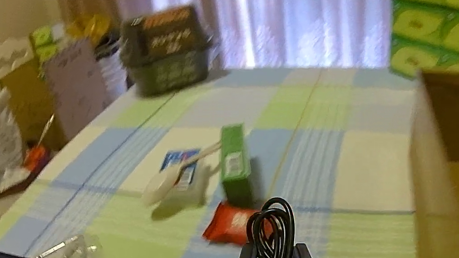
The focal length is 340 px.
Checking: how far is the white spoon at (162, 182) from the green box at (235, 170)? Report lengths in centimeters.
Around 9.4 centimeters.
Measure the width of the green box at (235, 170) from the image. Report lengths in centimeters.
3.2 centimeters or so.
